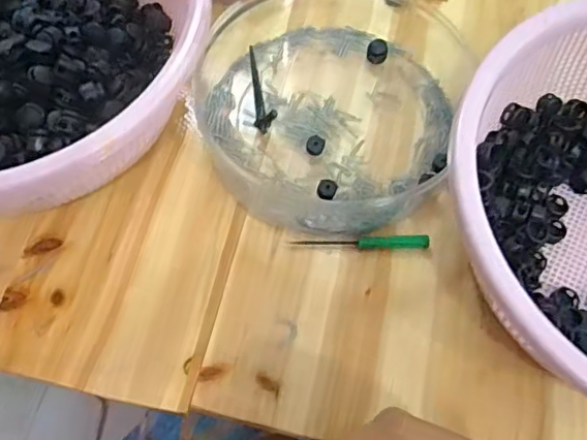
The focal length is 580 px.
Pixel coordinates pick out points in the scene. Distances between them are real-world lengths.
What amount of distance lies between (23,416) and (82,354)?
0.831m

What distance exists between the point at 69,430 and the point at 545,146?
96.4 centimetres

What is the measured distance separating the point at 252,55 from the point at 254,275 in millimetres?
188

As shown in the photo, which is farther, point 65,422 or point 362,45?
point 65,422

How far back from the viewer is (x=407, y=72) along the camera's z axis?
471 mm

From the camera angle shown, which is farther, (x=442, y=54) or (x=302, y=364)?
(x=442, y=54)

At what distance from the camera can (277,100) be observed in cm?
45.0

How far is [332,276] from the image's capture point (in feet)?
1.298

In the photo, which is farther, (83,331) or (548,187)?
(548,187)

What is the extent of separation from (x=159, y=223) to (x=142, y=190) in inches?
1.17

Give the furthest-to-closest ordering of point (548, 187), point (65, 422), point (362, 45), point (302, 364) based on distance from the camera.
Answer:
point (65, 422), point (362, 45), point (548, 187), point (302, 364)

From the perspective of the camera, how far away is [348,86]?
46.3 centimetres

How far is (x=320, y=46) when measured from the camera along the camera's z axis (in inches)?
18.93

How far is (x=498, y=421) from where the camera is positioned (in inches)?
14.03

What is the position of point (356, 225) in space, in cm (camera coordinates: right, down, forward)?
(4.4, 0.4, 40.1)

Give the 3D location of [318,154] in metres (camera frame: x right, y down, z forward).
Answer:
(0.019, -0.049, 0.427)

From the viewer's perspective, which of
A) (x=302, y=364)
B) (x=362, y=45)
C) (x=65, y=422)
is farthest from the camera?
(x=65, y=422)

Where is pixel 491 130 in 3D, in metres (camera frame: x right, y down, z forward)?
(0.140, -0.063, 0.408)

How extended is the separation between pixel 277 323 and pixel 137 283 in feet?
0.324

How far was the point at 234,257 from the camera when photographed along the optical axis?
0.400 m

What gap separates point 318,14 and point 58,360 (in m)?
0.346

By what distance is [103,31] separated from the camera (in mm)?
430

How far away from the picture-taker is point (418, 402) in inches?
14.22
